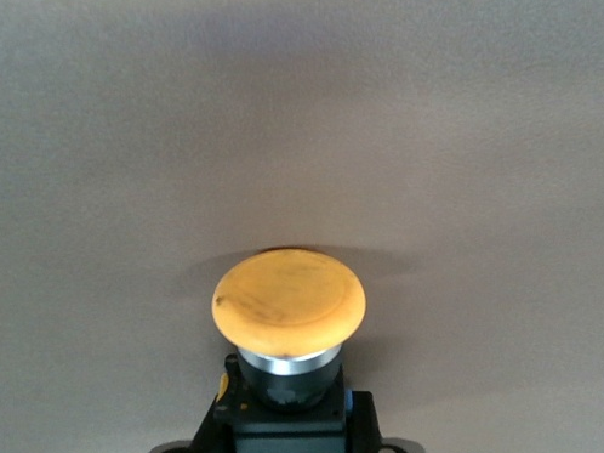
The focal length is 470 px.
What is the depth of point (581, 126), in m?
0.122
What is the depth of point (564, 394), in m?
0.171
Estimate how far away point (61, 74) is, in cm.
10.8
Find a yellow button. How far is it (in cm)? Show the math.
Position in the image: (289, 301)
Edges: (212, 303), (364, 303)
Size in the image = 364 − 212 = 152 px
True size ≈ 3.8 cm
Depth = focal length × true size ÷ size in the image = 470 × 3.8 ÷ 152 = 11.8 cm
